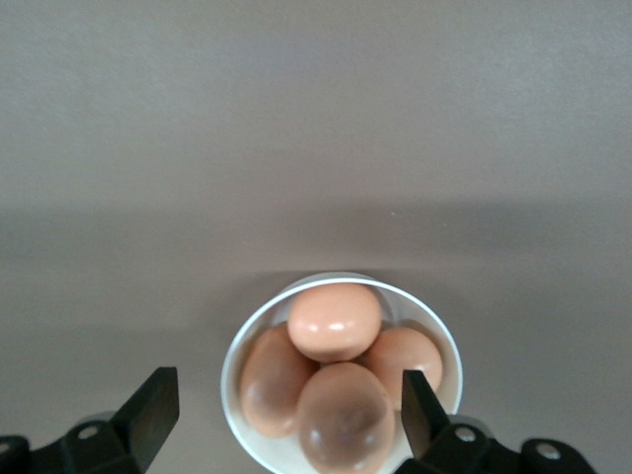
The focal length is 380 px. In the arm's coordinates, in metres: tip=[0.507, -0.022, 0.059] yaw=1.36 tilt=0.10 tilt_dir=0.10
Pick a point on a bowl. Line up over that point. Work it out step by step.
Bowl: pixel (281, 456)
Where the gripper would land: (294, 347)
Error right in the image ≈ -0.008 m
Error up in the image ≈ -0.062 m
Image right, in the arm's axes = (cos(yaw), sin(yaw)) = (cos(1.36), sin(1.36)) = (0.209, 0.978)
Image up, in the arm's axes = (-sin(yaw), cos(yaw)) = (-0.978, 0.209)
Move = error right · image right + error up · image up = -0.008 · (0.209, 0.978) + (-0.062) · (-0.978, 0.209) = (0.059, -0.021) m
Goal = tip + move = (0.507, -0.022) + (0.059, -0.021) = (0.566, -0.043) m
Length of the move = √(0.059² + (-0.021)²) = 0.063 m
Lined up to begin with (within 0.02 m)? 0.063 ≥ 0.02, so no
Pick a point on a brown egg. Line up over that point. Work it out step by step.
Brown egg: pixel (346, 410)
Where the gripper would land: (294, 347)
Error right in the image ≈ 0.022 m
Error up in the image ≈ -0.012 m
Image right, in the arm's axes = (cos(yaw), sin(yaw)) = (cos(1.36), sin(1.36)) = (0.209, 0.978)
Image up, in the arm's axes = (-sin(yaw), cos(yaw)) = (-0.978, 0.209)
Move = error right · image right + error up · image up = 0.022 · (0.209, 0.978) + (-0.012) · (-0.978, 0.209) = (0.016, 0.019) m
Goal = tip + move = (0.507, -0.022) + (0.016, 0.019) = (0.523, -0.003) m
Length of the move = √(0.016² + 0.019²) = 0.025 m
Lined up to begin with (within 0.02 m)? 0.025 ≥ 0.02, so no
